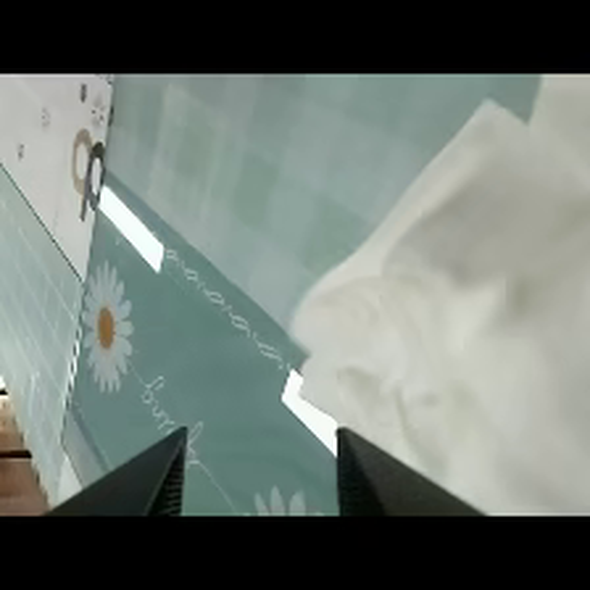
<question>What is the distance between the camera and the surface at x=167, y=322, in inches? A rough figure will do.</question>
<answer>It's about 20 in away.</answer>
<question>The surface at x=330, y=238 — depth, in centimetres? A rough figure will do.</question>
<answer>The surface at x=330, y=238 sits about 33 cm away.</answer>
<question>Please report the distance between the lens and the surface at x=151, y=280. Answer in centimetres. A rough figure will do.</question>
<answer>The surface at x=151, y=280 sits about 52 cm away.</answer>
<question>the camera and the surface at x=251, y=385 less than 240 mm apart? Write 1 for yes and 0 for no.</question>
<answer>0</answer>
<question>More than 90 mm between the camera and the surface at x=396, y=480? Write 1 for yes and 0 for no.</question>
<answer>1</answer>
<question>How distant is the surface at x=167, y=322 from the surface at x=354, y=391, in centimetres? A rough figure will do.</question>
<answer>Looks like 22 cm.</answer>
